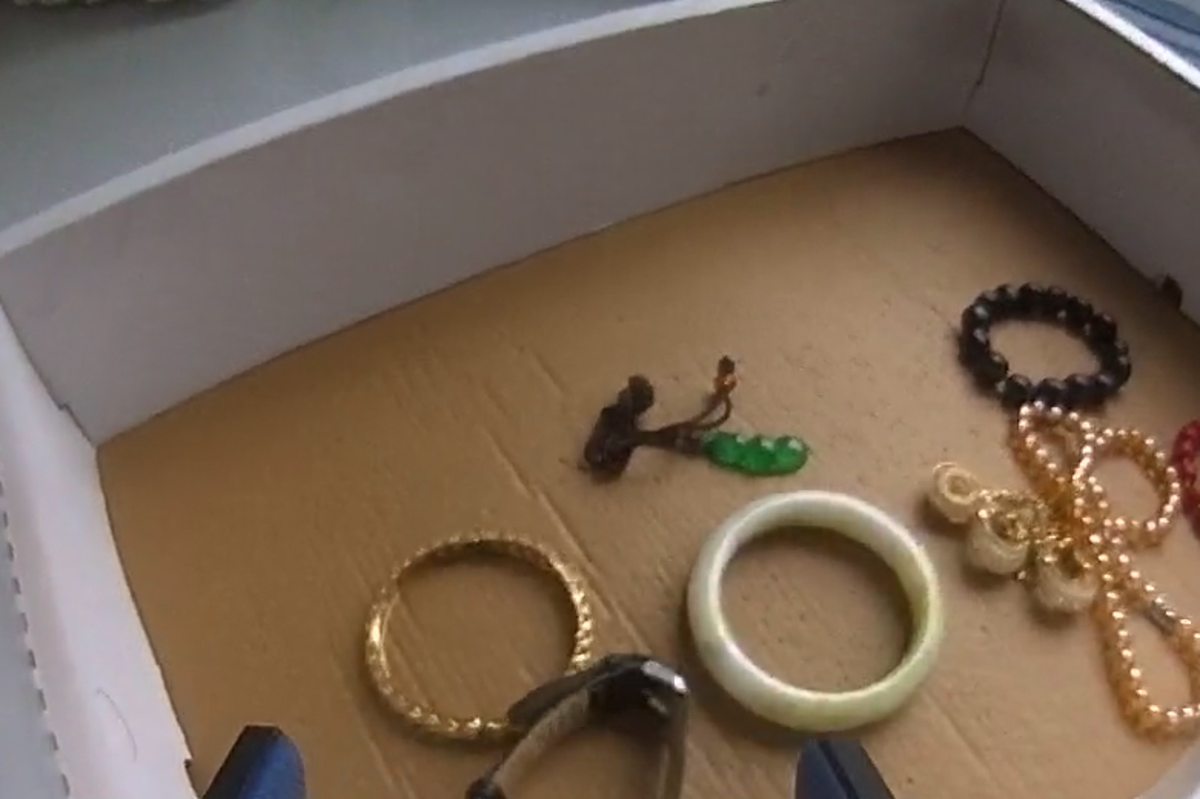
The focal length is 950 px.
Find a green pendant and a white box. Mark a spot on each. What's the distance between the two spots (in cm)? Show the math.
Green pendant: at (744, 452), depth ≈ 30.5 cm
White box: at (206, 265), depth ≈ 28.9 cm
Offset across the image ≈ 18.6 cm
Depth offset = 30.5 - 28.9 = 1.6 cm
Total distance = √(offset across the image² + depth offset²) = √(18.6² + 1.6²) = 18.7 cm
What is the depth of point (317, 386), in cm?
33.0
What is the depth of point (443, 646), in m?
0.270
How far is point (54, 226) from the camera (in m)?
0.247
